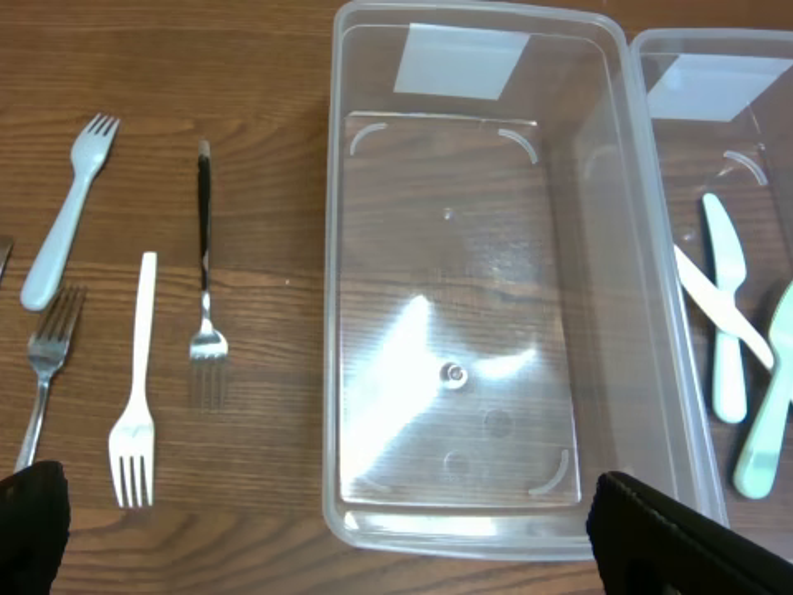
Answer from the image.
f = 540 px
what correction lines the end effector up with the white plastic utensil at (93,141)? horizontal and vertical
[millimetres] 177 left, 3 up
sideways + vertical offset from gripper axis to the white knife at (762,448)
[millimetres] 280 right, 167 down
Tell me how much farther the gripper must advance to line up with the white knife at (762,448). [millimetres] 198
